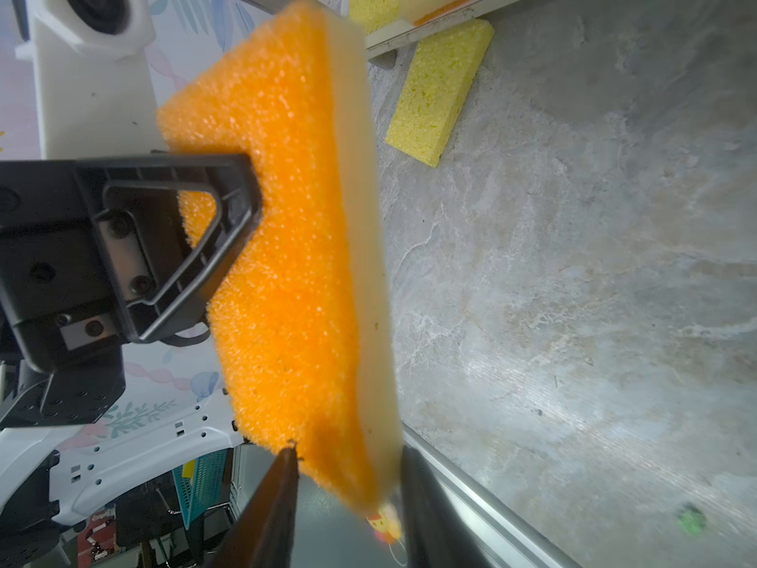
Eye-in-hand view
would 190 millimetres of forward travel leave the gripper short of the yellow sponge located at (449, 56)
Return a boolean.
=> true
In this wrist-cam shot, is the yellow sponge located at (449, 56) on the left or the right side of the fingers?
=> right
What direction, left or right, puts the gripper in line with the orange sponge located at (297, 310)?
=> left
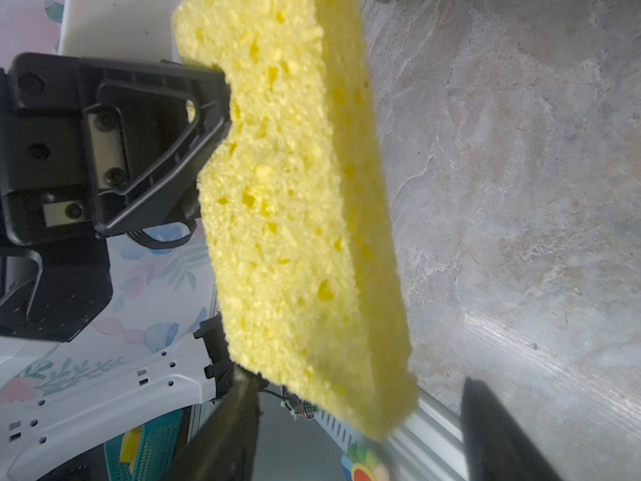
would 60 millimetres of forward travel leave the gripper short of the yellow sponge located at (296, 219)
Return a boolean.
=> false
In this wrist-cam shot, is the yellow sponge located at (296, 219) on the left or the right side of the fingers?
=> left
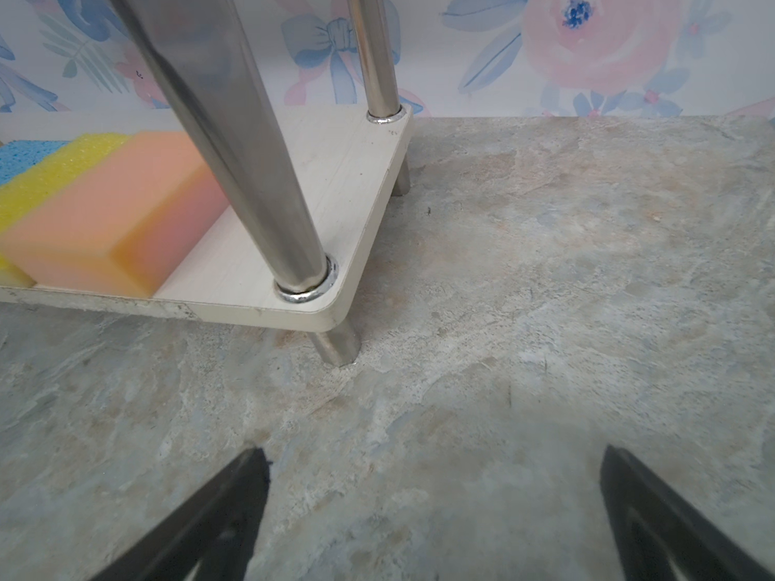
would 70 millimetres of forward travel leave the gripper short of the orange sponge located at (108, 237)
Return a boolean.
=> true
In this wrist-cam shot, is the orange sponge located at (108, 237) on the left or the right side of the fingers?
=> left
